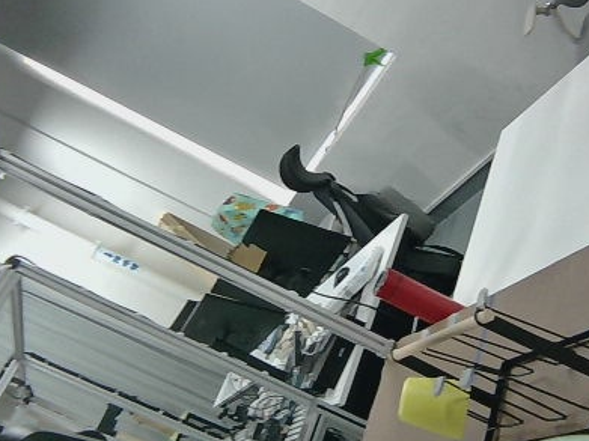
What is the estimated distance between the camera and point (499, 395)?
98.7 cm

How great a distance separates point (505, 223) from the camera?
1.514 meters

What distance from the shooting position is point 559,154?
1.435 meters

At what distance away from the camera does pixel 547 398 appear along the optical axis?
876 mm

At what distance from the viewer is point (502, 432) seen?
0.941 m

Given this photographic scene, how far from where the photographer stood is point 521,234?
55.70 inches

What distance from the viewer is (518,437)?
2.941 feet

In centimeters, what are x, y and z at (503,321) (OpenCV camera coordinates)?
(23.3, 11.2, 75.8)

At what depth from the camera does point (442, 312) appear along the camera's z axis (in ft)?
4.496

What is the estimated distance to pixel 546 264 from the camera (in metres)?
1.253

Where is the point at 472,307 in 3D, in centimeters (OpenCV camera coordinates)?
(20.6, 10.2, 79.5)
